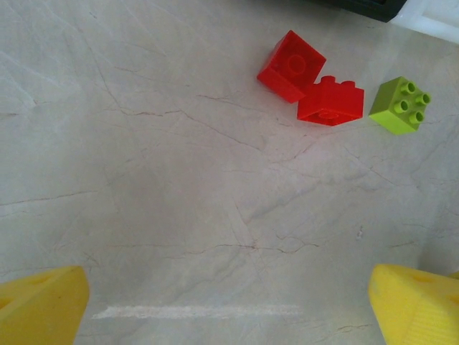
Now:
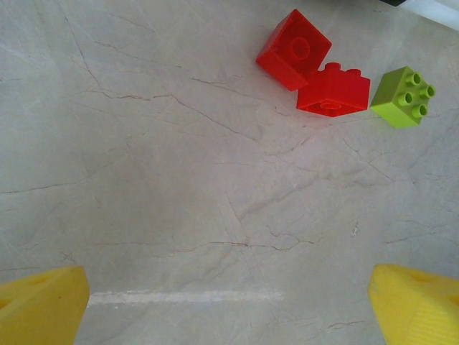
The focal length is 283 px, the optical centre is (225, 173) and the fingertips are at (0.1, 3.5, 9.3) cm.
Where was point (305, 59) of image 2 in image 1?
[301, 74]
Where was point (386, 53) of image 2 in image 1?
[382, 65]
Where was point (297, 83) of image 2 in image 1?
[296, 95]
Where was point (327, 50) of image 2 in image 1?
[322, 65]
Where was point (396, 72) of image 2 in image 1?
[391, 82]
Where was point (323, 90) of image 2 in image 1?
[320, 101]
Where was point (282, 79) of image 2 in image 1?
[281, 93]
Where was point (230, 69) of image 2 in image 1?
[234, 85]
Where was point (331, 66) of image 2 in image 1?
[326, 79]
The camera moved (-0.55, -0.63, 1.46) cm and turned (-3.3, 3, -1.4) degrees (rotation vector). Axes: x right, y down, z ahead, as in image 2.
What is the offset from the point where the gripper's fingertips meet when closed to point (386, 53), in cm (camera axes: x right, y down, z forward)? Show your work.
Same point in image 1: (382, 65)
Lens distortion: small
Corrected for the turn = (382, 65) rotated by (3.3, -3, 1.4) degrees = (369, 53)
Parallax in x = 369 - 386 = -17 px
Pixels from centre = 369 - 225 = 144 px
Depth = (focal length · move right - pixels from centre · move ahead) / parallax = (283 · (-0.55) - 144 · 1.46) / (-17) = (-155.65 - 210.24) / (-17) = -365.89 / (-17) = 21.5 cm
Right of the camera ≈ 12.5 cm
Down from the camera ≈ -9.2 cm
Offset = (right, down, depth) - fingertips = (12.5, -9.2, 21.5) - (0.1, 3.5, 9.3) = (12.4, -12.7, 12.2) cm
Between the fingers? no
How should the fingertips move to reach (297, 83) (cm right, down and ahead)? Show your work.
Same point in image 1: (296, 95)
Lens distortion: small, but there's too little parallax to triangulate reliably
Depth ≈ 17.0 cm
Right of the camera = (x - centre x) · depth / focal length = (297 - 225) · 17.0 / 283 = 4.3 cm
Down from the camera = (y - centre y) · depth / focal length = (83 - 173) · 17.0 / 283 = -5.4 cm
Offset = (right, down, depth) - fingertips = (4.3, -5.4, 17.0) - (0.1, 3.5, 9.3) = (4.2, -8.9, 7.7) cm
Between the fingers? no
